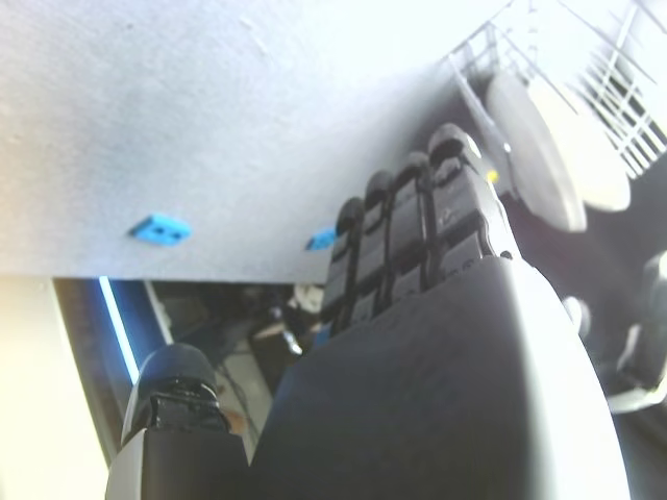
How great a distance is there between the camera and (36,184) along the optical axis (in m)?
0.209

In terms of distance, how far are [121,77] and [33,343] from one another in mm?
440

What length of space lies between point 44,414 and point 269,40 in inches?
19.61

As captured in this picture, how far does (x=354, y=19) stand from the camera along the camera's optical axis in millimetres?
218

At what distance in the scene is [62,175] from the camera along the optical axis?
8.36 inches

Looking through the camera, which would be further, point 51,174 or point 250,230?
point 250,230

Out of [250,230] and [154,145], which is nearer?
[154,145]

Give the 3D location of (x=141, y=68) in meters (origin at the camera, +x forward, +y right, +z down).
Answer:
(0.181, -0.116, -0.106)

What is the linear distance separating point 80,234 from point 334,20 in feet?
0.799

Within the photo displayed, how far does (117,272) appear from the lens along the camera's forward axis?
328mm

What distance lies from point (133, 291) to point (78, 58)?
1.665 feet

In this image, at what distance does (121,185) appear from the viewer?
0.244 m

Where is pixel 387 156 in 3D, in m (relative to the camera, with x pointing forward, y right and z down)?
(0.394, 0.035, -0.126)

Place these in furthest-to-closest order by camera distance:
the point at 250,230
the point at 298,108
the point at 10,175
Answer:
the point at 250,230
the point at 298,108
the point at 10,175

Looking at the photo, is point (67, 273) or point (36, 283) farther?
point (36, 283)

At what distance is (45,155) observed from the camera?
0.642ft

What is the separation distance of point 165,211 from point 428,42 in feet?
0.836

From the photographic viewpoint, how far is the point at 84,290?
523 millimetres

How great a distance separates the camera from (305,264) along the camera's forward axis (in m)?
0.568

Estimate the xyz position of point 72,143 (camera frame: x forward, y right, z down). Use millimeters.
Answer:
(198, -167, -72)

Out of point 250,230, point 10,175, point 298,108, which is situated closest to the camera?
point 10,175

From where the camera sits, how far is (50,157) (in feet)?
0.651
